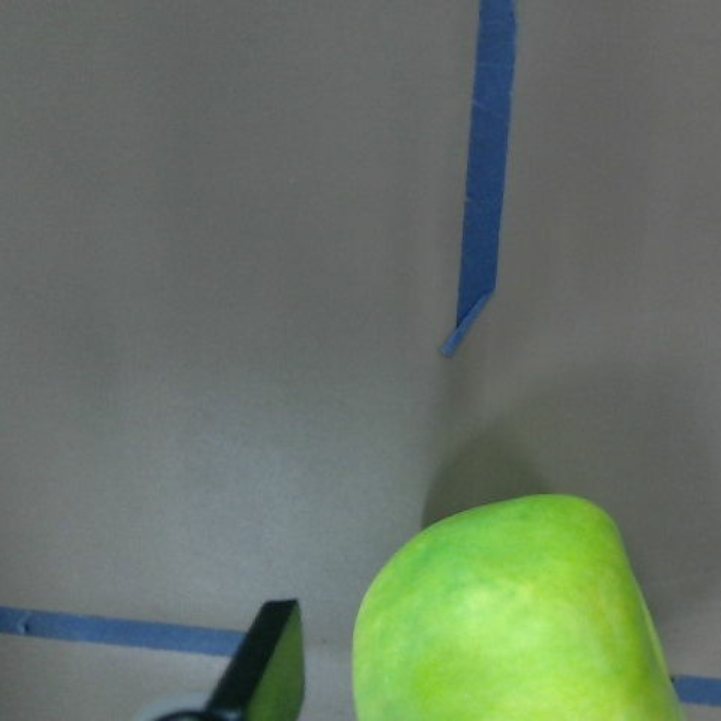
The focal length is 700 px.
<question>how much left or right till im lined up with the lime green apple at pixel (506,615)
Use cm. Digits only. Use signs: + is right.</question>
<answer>-0.2</answer>
